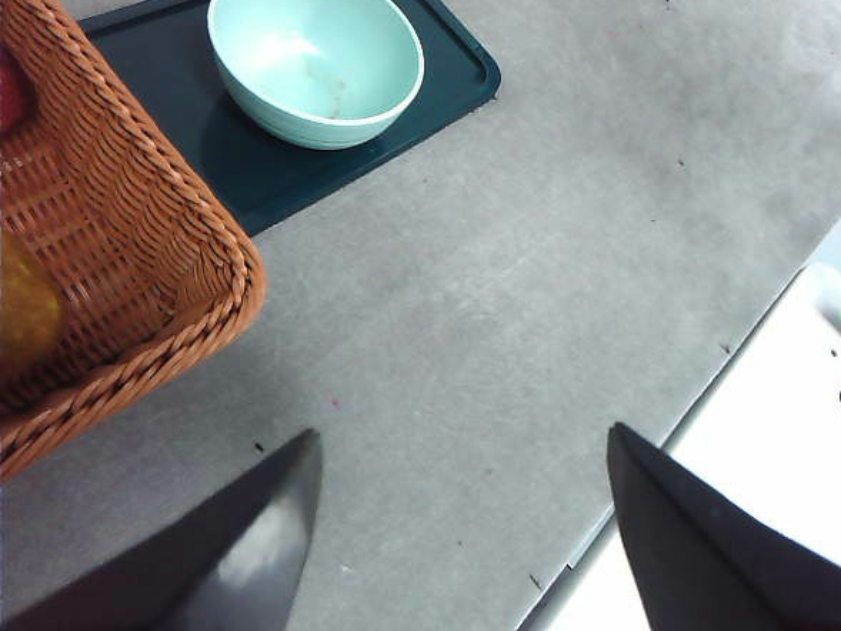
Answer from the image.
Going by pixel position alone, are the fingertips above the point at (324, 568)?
yes
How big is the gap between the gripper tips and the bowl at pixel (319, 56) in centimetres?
37.1 centimeters
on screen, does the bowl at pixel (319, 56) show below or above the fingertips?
above
